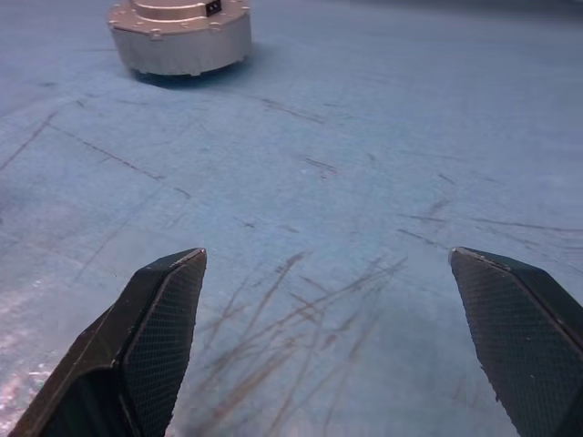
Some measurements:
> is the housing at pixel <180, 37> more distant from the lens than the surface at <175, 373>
yes
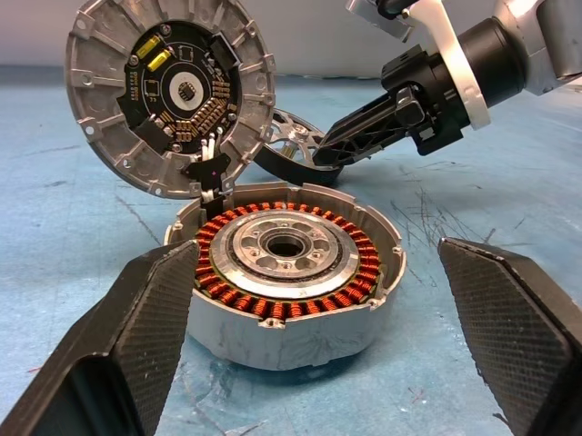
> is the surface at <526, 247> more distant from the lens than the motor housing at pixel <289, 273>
yes
